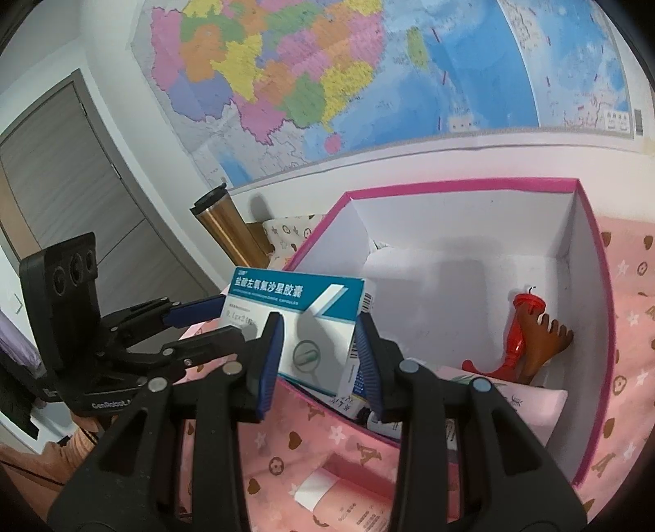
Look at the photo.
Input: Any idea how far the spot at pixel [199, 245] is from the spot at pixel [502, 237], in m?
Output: 1.313 m
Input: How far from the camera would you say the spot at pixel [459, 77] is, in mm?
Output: 171 mm
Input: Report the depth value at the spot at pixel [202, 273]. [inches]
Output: 53.5 in
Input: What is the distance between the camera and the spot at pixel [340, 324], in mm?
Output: 122 mm
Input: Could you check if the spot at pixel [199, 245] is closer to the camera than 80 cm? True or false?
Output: False
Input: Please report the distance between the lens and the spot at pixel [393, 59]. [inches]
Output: 7.8 in
